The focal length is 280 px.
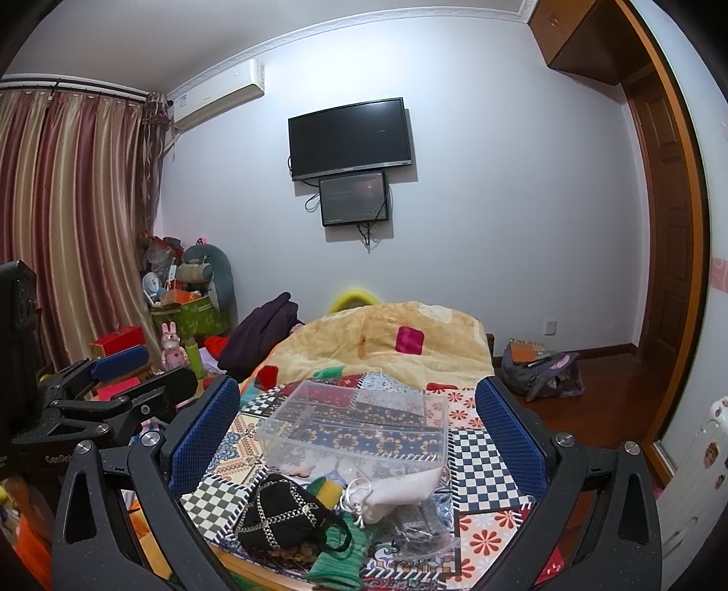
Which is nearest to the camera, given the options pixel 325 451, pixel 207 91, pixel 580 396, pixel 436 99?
pixel 325 451

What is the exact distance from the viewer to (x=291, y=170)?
1551mm

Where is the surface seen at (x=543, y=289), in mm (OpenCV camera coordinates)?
(1161, -73, 1460)

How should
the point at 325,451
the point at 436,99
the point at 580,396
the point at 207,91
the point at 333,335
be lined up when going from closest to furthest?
the point at 325,451 < the point at 333,335 < the point at 580,396 < the point at 436,99 < the point at 207,91

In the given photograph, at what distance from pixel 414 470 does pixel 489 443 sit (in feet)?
0.587

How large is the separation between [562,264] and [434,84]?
1.354 m

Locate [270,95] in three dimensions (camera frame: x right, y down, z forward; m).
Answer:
(-0.595, -1.440, 1.514)

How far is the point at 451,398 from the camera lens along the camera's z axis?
2.036 feet

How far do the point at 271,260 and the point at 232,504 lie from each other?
5.524ft

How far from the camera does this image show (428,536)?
0.209 m

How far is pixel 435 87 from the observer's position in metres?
1.286

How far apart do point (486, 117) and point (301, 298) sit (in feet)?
5.454

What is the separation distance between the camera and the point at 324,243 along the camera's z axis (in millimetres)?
1709

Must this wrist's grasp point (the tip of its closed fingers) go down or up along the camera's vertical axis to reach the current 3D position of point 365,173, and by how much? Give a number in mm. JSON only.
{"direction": "up", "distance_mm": 759}

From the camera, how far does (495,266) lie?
1.504 m

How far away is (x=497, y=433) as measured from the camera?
0.279ft

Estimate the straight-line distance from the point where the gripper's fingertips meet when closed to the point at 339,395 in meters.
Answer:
0.374

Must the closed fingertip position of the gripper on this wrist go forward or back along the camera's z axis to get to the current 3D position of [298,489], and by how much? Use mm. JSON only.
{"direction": "forward", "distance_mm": 115}

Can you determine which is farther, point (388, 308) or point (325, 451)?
point (388, 308)

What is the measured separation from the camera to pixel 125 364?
0.172 m

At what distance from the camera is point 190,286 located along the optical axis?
1782 mm

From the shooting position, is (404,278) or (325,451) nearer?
(325,451)

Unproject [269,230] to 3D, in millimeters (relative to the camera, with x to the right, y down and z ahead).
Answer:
(-574, -473, 1769)

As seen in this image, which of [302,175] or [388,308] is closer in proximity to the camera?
[388,308]

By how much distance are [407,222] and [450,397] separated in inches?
45.91

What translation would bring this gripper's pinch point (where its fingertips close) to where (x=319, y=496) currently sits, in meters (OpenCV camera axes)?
(-0.041, 0.176, 0.122)

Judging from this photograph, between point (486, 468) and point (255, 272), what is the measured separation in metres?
1.832
